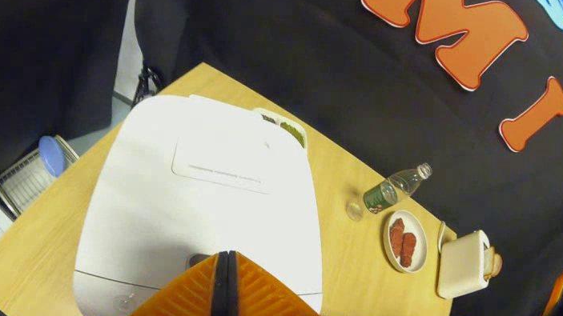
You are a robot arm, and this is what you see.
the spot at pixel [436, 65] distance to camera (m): 0.480
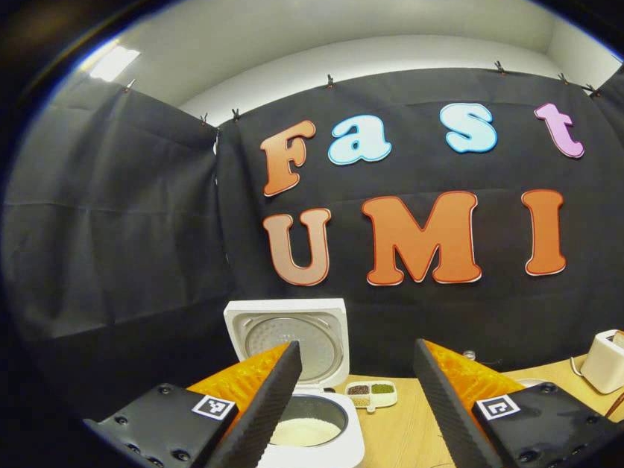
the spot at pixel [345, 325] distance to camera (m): 0.398
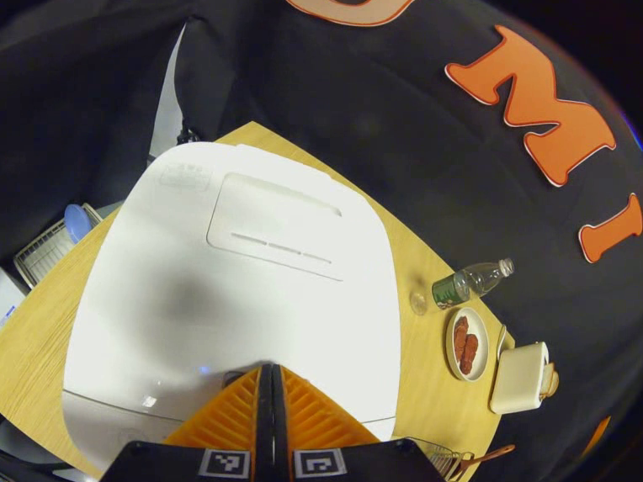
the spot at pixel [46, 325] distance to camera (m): 0.169
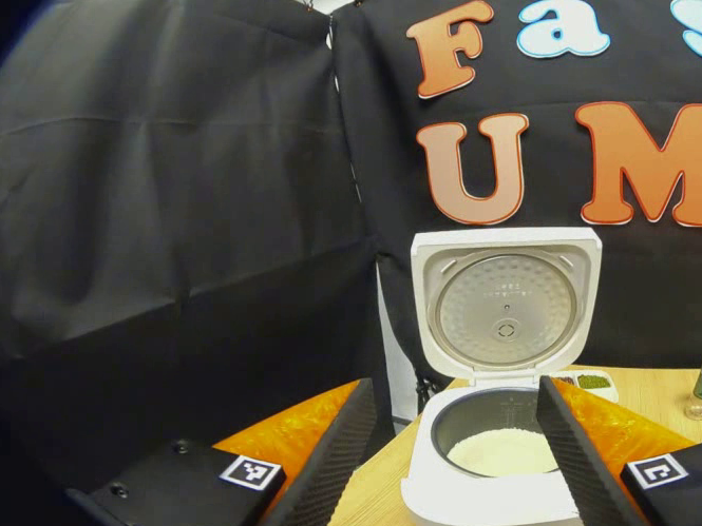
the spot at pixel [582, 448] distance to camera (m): 0.070
